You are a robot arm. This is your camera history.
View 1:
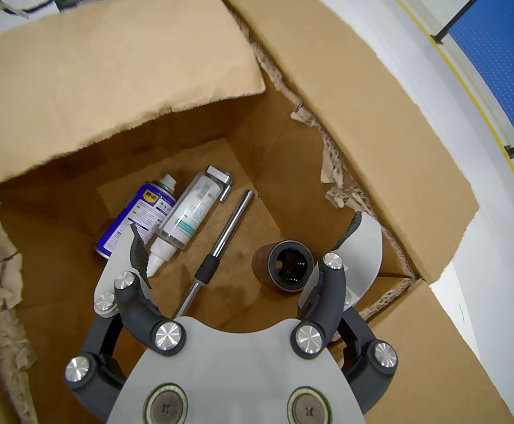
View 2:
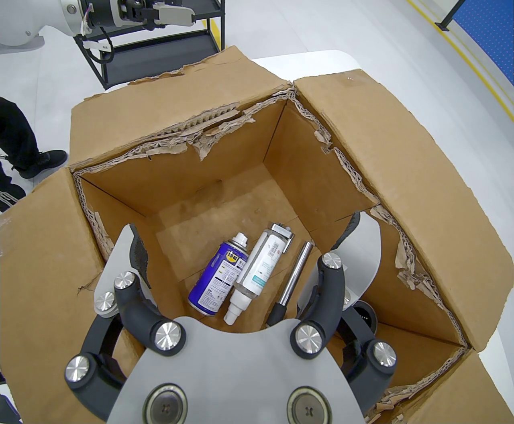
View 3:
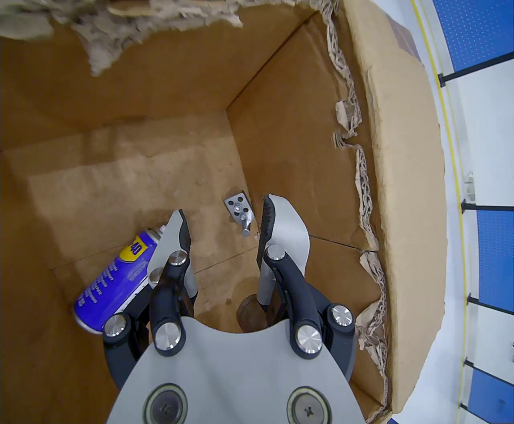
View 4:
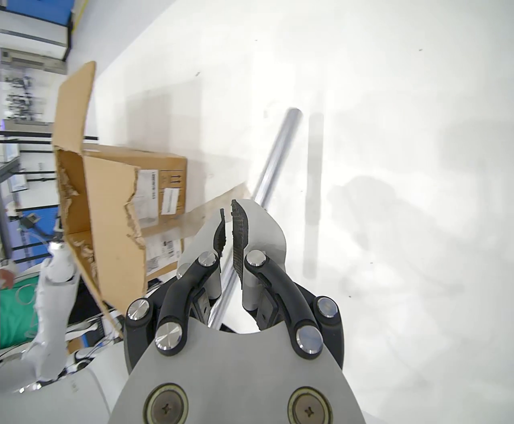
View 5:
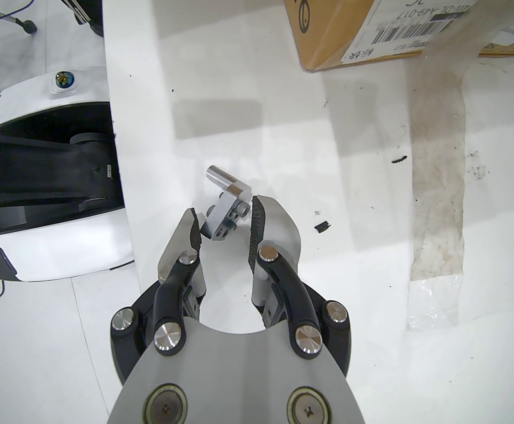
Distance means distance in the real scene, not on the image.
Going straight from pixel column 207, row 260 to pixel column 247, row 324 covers 2.2 inches.
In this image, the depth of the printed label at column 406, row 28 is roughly 4.0 inches.
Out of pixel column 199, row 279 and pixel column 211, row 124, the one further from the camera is pixel column 211, row 124.
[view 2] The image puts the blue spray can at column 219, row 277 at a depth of 9.8 inches.
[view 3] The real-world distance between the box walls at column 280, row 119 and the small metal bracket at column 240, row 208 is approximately 4.2 inches.
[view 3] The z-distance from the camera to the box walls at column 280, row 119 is 6.1 inches.
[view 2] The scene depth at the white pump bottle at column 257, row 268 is 10.3 inches.
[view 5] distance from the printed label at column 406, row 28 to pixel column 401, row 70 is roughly 1.7 inches
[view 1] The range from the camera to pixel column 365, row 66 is 6.9 inches.
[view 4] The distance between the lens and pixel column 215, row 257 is 3.4 inches.
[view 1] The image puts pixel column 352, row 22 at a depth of 61.6 inches.
